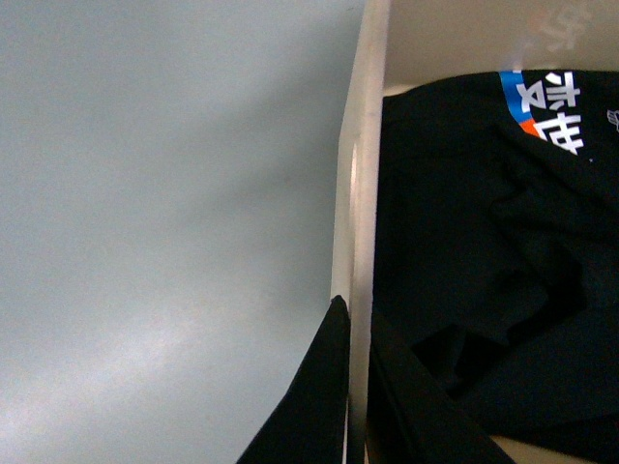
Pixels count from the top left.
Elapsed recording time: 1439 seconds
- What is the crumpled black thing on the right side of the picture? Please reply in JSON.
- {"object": "piece of black fabric, possibly a garment"}
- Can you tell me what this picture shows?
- A close-up view of a pale edge dividing a blurry gray surface on the left from dark, folded fabric with white characters on the right, with dark pointed shapes at the bottom.
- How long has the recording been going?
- 1439 seconds
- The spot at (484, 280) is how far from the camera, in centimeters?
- Approx. 22.0 centimetres.
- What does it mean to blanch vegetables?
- Boil briefly, then cool in ice water.
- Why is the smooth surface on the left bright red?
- It's not red; it's grayish.
